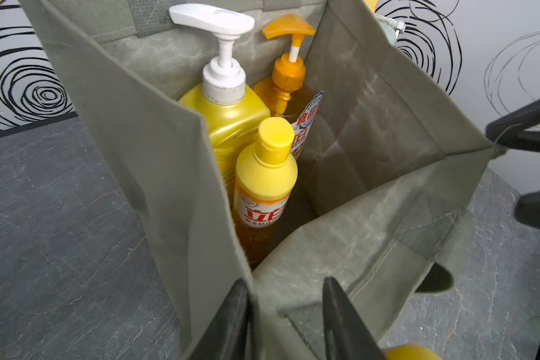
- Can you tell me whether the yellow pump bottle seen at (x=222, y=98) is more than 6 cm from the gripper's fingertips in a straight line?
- Yep
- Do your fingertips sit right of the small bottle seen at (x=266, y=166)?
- Yep
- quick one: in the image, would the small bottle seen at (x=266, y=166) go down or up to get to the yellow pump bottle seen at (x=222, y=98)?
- Up
